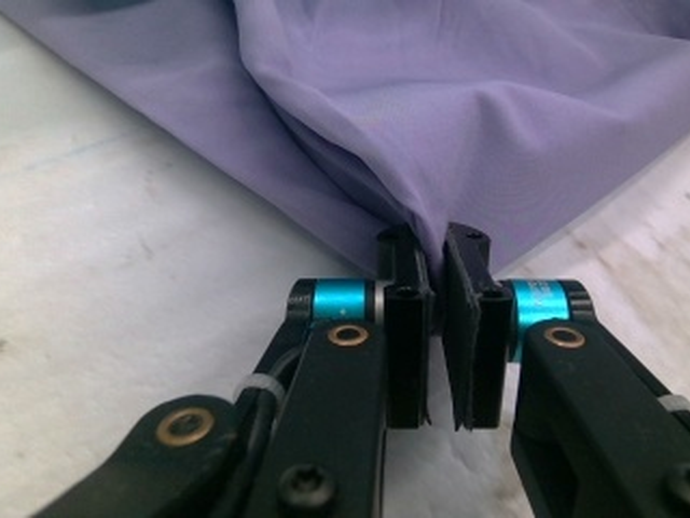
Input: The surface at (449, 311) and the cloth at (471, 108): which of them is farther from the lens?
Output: The cloth at (471, 108).
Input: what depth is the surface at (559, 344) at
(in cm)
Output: 6.9 cm.
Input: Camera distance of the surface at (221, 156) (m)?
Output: 0.115 m.
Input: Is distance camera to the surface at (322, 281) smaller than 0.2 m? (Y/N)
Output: Y.
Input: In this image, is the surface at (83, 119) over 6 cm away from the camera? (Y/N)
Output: Y.
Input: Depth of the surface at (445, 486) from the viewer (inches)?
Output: 3.7 in.
